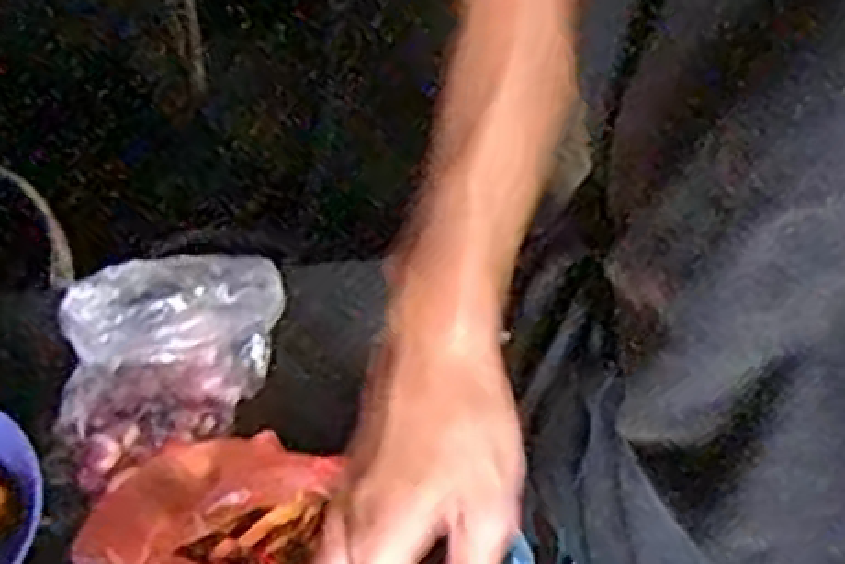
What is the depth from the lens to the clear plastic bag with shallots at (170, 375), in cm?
68.9
